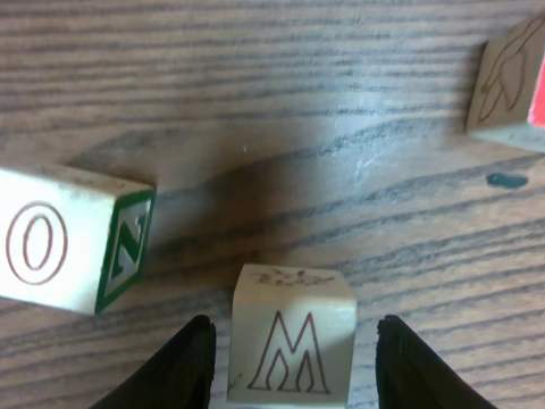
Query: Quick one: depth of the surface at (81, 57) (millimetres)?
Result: 113 mm.
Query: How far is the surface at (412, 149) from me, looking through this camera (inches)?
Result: 4.5 in.
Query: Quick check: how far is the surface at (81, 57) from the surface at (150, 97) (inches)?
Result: 0.9 in.
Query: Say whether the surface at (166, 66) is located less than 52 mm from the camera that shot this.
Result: No.
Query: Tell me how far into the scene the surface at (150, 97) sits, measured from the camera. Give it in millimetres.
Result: 113 mm.
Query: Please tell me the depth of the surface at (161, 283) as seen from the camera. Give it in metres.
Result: 0.119 m.
